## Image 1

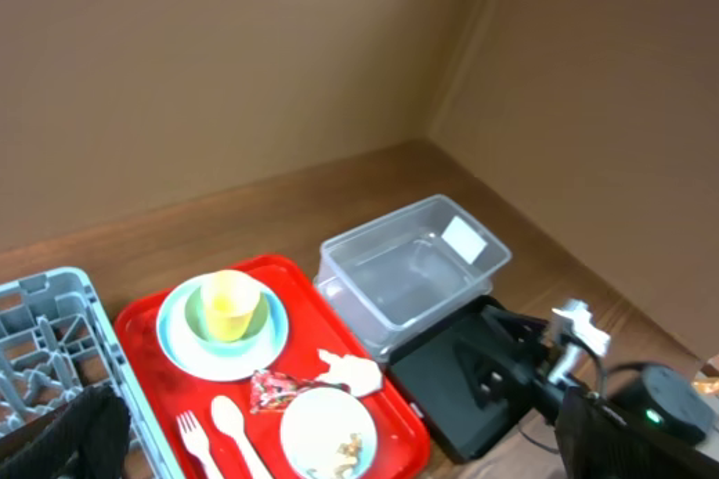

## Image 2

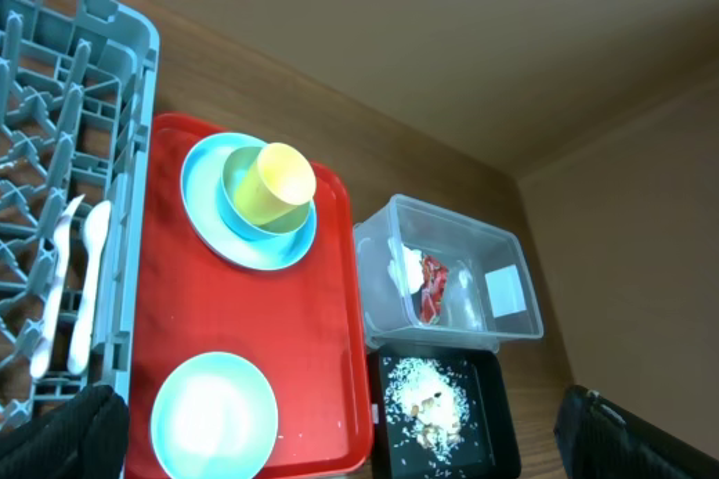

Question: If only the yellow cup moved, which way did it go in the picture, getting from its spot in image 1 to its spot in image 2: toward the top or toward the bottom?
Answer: toward the top

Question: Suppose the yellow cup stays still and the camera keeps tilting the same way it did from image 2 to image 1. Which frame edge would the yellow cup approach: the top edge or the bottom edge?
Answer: the bottom edge

